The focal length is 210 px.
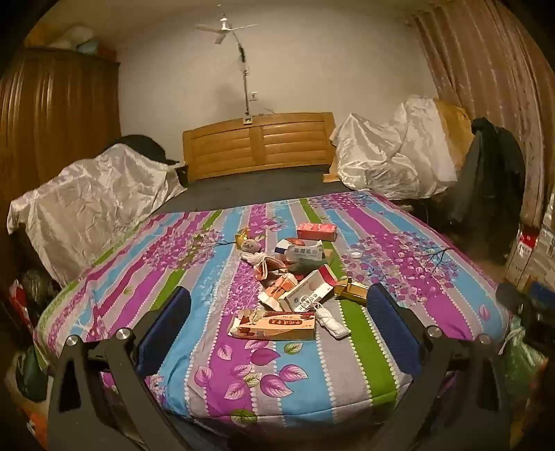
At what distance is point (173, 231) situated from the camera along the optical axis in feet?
3.01

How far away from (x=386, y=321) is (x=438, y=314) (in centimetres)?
39.0

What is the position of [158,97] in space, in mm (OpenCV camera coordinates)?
(-1318, -1435, 1706)

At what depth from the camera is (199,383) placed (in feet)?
0.87

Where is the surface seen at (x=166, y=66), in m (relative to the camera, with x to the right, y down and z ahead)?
(-1.238, -1.780, 1.561)

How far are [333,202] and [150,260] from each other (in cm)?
87.6

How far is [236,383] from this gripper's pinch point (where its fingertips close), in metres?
0.26

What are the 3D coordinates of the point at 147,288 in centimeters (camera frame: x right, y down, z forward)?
(-39.3, 17.4, 52.8)

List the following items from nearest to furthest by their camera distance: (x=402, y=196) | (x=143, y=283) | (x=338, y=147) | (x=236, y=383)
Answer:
(x=236, y=383) < (x=143, y=283) < (x=402, y=196) < (x=338, y=147)

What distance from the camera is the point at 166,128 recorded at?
6.081 ft

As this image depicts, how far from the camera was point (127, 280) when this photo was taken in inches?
22.21

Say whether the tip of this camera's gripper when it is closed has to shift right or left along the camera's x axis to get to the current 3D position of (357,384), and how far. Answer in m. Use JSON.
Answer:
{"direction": "right", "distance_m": 0.121}

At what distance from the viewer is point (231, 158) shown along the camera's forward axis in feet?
6.43

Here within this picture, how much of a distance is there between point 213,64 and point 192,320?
2273mm

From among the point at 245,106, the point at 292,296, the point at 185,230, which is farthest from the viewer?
the point at 245,106

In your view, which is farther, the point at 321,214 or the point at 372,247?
the point at 321,214

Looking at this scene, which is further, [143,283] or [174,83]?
[174,83]

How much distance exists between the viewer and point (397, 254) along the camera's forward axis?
1.808 feet

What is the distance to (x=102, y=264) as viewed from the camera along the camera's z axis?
67.3 cm

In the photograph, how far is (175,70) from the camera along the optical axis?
1593mm

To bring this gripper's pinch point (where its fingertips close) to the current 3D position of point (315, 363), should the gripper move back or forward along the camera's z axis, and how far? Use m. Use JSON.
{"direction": "forward", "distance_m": 0.170}

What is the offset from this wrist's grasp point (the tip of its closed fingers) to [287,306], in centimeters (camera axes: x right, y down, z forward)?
(1.5, 11.9, 27.9)

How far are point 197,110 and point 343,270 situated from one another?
2.09 m

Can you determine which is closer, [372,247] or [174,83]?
[372,247]

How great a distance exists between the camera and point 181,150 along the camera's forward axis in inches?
77.17

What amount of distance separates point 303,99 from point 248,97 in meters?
0.54

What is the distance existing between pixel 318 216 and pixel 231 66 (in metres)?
1.85
